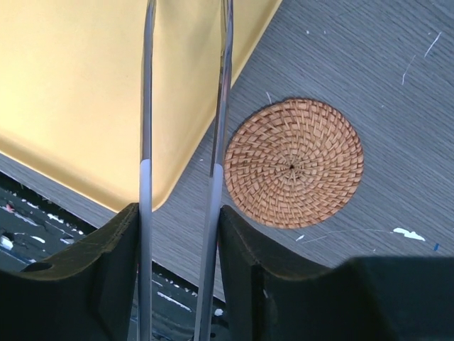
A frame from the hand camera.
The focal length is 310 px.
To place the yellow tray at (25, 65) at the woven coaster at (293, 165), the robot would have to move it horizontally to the right in the image.
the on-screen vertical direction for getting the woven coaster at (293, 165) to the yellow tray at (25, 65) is up
